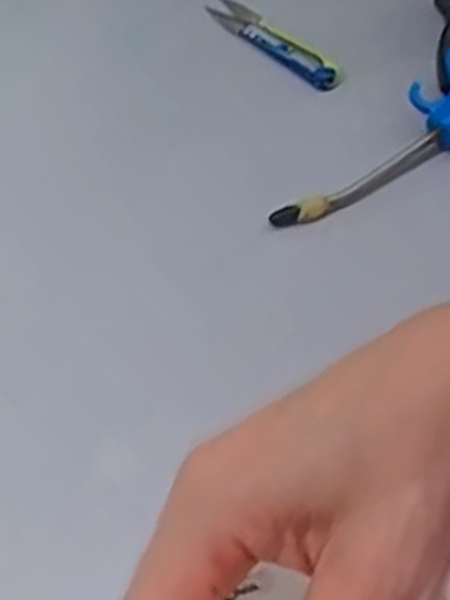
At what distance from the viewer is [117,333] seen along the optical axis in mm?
841

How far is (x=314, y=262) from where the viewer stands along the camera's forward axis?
28.49 inches

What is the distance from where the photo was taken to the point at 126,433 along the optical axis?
0.87 metres

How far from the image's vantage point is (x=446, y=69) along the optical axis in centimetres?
51.2

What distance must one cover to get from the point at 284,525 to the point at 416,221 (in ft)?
1.44

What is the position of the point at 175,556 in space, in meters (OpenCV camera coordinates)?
(-0.012, 0.059, 0.237)

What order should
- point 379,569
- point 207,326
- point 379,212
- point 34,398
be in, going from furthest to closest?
1. point 34,398
2. point 207,326
3. point 379,212
4. point 379,569

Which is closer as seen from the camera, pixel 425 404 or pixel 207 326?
pixel 425 404

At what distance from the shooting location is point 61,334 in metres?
0.86

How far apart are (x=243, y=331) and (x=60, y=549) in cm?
26.0

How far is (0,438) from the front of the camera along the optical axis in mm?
881

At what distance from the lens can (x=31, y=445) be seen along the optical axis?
887 millimetres

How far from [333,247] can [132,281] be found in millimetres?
191

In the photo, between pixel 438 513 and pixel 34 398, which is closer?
pixel 438 513

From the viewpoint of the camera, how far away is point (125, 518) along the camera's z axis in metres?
0.87

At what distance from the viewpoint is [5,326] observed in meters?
0.86

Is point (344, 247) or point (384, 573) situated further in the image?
point (344, 247)

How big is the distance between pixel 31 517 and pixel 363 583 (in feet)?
2.29

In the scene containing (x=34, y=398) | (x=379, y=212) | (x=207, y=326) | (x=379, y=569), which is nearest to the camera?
(x=379, y=569)

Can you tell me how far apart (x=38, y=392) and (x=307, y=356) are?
0.831ft

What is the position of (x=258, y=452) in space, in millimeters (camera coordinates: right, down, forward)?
(8, 37, 245)

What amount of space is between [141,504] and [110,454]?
5.1 cm

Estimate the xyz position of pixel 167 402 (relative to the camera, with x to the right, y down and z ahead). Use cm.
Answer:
(-4.9, 8.6, 85.5)
